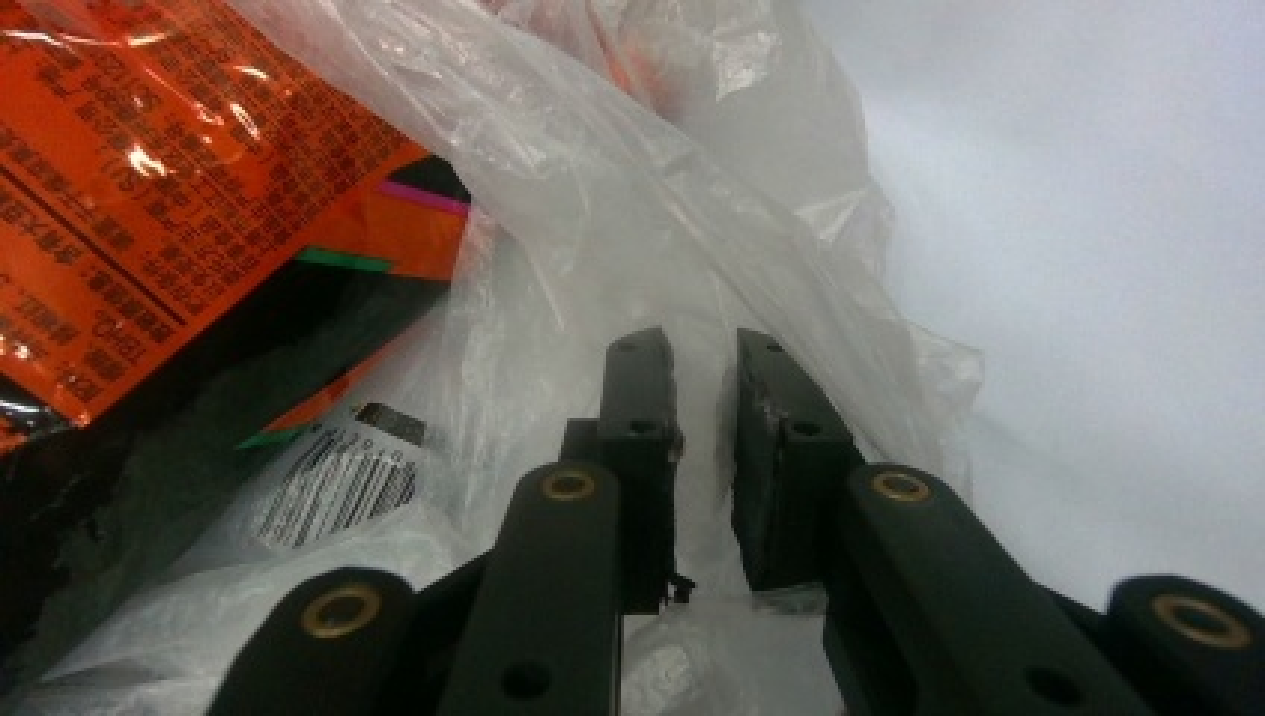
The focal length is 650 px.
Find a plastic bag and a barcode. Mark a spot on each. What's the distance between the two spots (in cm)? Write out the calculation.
Plastic bag: pixel (678, 195), depth ≈ 12.2 cm
Barcode: pixel (350, 481), depth ≈ 10.4 cm
Difference in the image plane ≈ 7.4 cm
Depth difference = 12.2 - 10.4 = 1.8 cm
Distance = √(difference in the image plane² + depth difference²) = √(7.4² + 1.8²) = 7.6 cm
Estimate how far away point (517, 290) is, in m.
0.122
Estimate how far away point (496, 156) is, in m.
0.117
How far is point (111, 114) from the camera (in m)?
0.086
